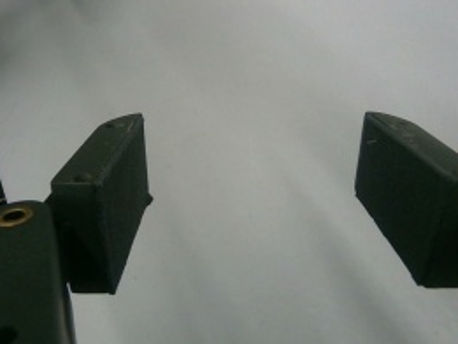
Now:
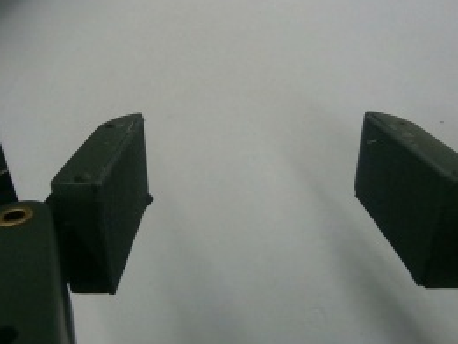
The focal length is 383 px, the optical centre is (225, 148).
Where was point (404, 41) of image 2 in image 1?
[393, 105]
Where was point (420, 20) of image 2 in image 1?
[409, 85]
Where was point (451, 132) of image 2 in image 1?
hidden
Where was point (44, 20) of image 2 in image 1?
[42, 45]
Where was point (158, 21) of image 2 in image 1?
[157, 60]
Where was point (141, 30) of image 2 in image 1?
[140, 67]
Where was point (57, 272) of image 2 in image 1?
on the gripper
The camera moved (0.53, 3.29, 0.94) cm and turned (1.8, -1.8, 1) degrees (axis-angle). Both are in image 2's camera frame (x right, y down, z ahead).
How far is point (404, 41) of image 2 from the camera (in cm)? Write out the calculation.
Match in image 1: (393, 105)
Lens distortion: small
Corrected for the turn = (393, 105) rotated by (-1.8, 1.8, -1) degrees = (406, 114)
Shift in y = 114 - 41 = 73 px
Pixels from centre = 114 - 148 = -34 px
Depth = (focal length · move down - pixels from centre · move ahead) / shift = (383 · 3.29 - (-34) · 0.94) / 73 = (1260.07 - (-31.96)) / 73 = 1292.03 / 73 = 17.7 cm
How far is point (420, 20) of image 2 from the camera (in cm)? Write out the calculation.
Match in image 1: (409, 85)
Lens distortion: small
Corrected for the turn = (409, 85) rotated by (-1.8, 1.8, -1) degrees = (422, 93)
Shift in y = 93 - 20 = 73 px
Pixels from centre = 93 - 148 = -55 px
Depth = (focal length · move down - pixels from centre · move ahead) / shift = (383 · 3.29 - (-55) · 0.94) / 73 = (1260.07 - (-51.7)) / 73 = 1311.77 / 73 = 18.0 cm
